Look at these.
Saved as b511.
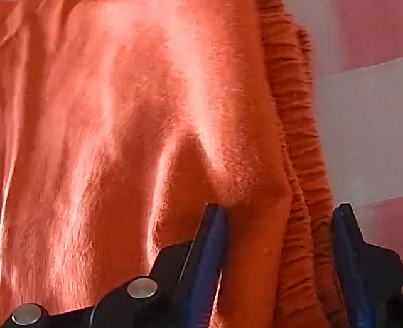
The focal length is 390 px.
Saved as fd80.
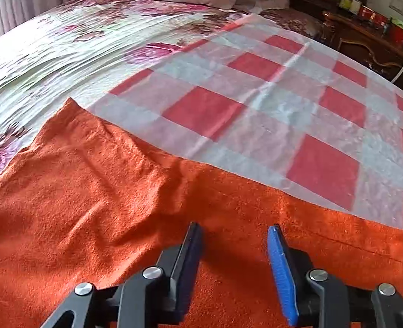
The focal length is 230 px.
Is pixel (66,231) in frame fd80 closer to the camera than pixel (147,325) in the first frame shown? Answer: no
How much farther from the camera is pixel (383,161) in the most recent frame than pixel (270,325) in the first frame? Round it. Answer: 7 cm
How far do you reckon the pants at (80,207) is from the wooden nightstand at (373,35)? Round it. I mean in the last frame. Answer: 105 cm
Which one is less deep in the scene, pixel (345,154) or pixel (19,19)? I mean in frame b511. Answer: pixel (345,154)
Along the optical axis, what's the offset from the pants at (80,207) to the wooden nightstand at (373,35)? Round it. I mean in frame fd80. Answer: 49 cm
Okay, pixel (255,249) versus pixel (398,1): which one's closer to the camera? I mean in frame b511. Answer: pixel (255,249)
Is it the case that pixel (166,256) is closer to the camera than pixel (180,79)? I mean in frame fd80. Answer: yes
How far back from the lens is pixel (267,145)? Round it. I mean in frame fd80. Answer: 18 cm
